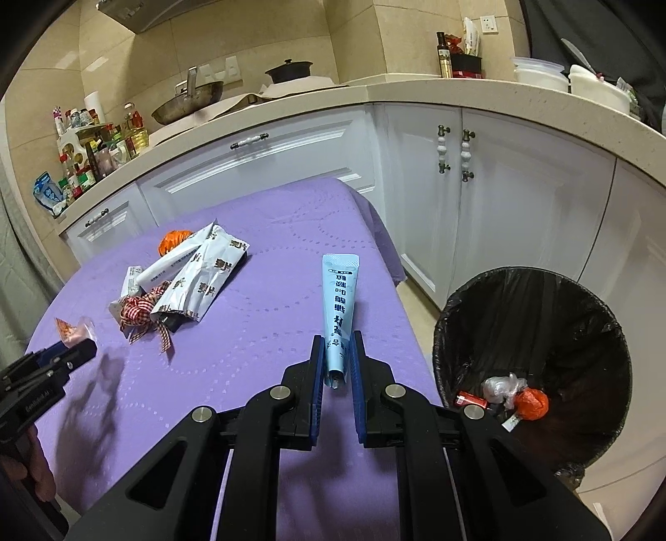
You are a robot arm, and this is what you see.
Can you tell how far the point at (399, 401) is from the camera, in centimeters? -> 7.2 cm
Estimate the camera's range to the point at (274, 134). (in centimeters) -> 67.1 cm
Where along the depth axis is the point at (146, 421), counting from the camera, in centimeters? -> 13.2 cm
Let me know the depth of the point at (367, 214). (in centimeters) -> 46.6 cm
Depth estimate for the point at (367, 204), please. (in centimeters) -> 48.2 cm
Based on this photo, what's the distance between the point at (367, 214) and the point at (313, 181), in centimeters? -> 11.8 cm
